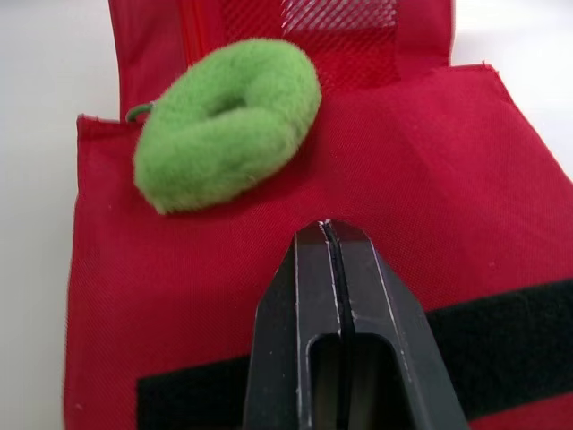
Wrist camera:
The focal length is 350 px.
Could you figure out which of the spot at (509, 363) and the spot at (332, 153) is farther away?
the spot at (332, 153)

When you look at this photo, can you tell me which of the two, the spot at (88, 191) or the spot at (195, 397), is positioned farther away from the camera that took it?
the spot at (88, 191)

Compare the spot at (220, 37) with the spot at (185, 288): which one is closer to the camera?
the spot at (185, 288)

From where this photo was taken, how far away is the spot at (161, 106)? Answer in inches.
approx. 4.4 inches

